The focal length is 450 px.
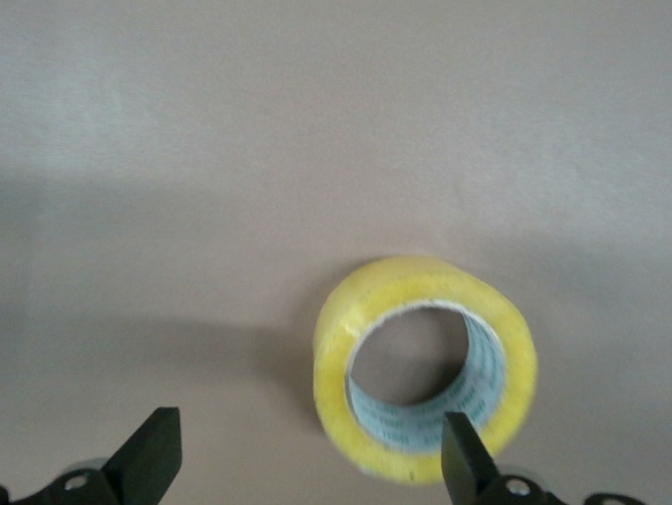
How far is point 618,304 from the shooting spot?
26.5cm

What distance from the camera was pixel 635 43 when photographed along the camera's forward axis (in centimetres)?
24.5

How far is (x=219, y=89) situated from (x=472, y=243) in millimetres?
161

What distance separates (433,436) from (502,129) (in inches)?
6.68

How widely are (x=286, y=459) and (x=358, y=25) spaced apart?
0.25 metres

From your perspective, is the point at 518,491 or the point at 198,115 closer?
the point at 518,491

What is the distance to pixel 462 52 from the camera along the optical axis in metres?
0.24

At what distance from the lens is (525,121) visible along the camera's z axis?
0.25 m

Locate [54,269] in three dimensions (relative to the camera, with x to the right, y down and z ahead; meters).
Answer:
(-0.153, 0.009, 0.242)

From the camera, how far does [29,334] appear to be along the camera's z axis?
24.6cm

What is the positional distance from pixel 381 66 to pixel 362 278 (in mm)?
113

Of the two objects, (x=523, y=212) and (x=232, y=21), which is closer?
(x=232, y=21)

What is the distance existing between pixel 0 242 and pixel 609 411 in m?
0.37

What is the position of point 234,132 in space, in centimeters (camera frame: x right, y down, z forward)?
(-5.4, -6.3, 23.8)

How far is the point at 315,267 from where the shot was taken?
0.822 ft

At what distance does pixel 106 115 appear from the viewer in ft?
0.77

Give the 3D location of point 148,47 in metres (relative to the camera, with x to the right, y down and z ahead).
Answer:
(-0.096, -0.105, 0.230)

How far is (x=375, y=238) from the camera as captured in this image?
25.0cm

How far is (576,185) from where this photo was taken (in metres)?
0.25

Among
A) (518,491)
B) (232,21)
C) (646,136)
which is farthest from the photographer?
(646,136)

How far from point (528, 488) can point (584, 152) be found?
0.690 feet

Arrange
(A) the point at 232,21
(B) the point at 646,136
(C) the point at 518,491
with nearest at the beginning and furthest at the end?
(C) the point at 518,491, (A) the point at 232,21, (B) the point at 646,136
